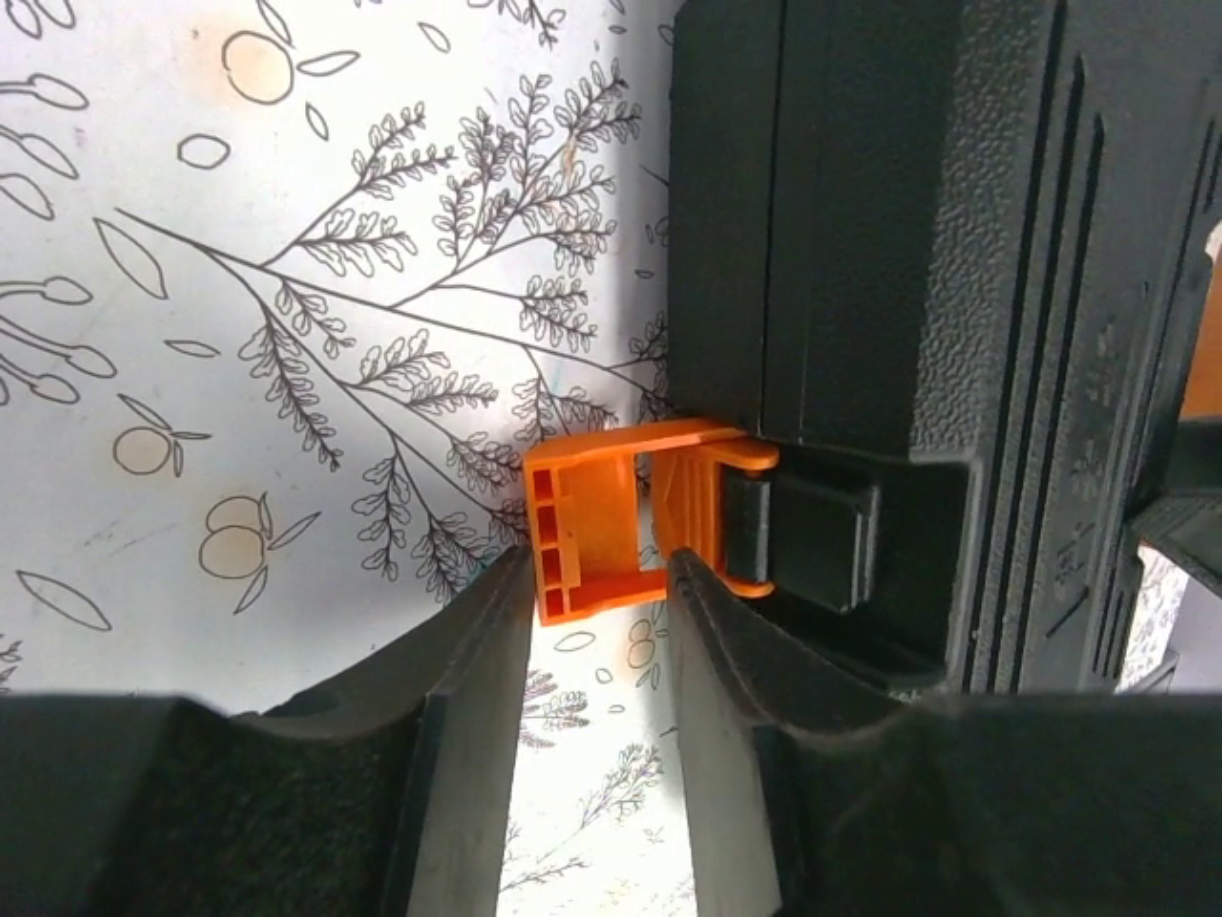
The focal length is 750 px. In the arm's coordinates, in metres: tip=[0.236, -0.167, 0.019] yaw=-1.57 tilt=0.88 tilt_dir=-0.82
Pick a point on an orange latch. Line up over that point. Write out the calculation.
Orange latch: at (594, 526)
Where the gripper would land: (592, 558)
Error right in the picture ≈ 0.001 m
Error up in the picture ≈ 0.007 m
Picture right, in the arm's axes = (cos(yaw), sin(yaw)) = (cos(-1.57), sin(-1.57)) = (0.001, -1.000)
Picture up, in the arm's axes = (-sin(yaw), cos(yaw)) = (1.000, 0.001)
Move = error right · picture right + error up · picture up = 0.001 · (0.001, -1.000) + 0.007 · (1.000, 0.001) = (0.007, -0.001) m
New position = tip + move = (0.236, -0.167) + (0.007, -0.001) = (0.243, -0.168) m
Length of the move = √(0.007² + (-0.001)²) = 0.007 m
Already lined up (within 0.02 m)? 0.007 < 0.02, so yes
